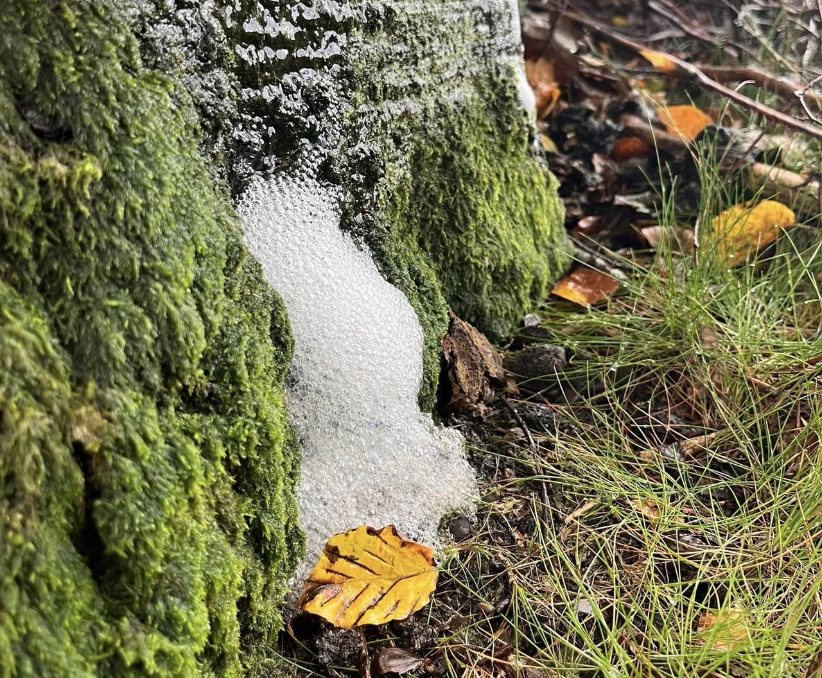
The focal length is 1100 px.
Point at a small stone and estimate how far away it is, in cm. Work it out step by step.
Position in the image: (536, 366)
Opposite edges: (507, 370), (566, 361)
Size in pixels = sqrt((566 - 507)^2 + (370 - 361)^2) = 60 px
True size: about 3.0 cm
Distance from the camera = focal length * true size / size in pixels = 1100 * 3.0 / 60 = 55.0 cm
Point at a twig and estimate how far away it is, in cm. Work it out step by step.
Position in the image: (535, 460)
Opposite edges: (507, 399), (548, 527)
Size in pixels = sqrt((548 - 507)^2 + (527 - 399)^2) = 134 px
True size: about 6.4 cm
Distance from the camera = focal length * true size / size in pixels = 1100 * 6.4 / 134 = 52.5 cm
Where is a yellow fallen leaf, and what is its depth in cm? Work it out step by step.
Position in the image: (369, 578)
Opposite edges: (300, 598), (433, 563)
Size in pixels = sqrt((433 - 300)^2 + (598 - 563)^2) = 138 px
True size: about 5.8 cm
Distance from the camera = focal length * true size / size in pixels = 1100 * 5.8 / 138 = 46.2 cm
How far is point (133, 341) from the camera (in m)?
0.399
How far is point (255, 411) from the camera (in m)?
0.442
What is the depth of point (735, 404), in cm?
55.0
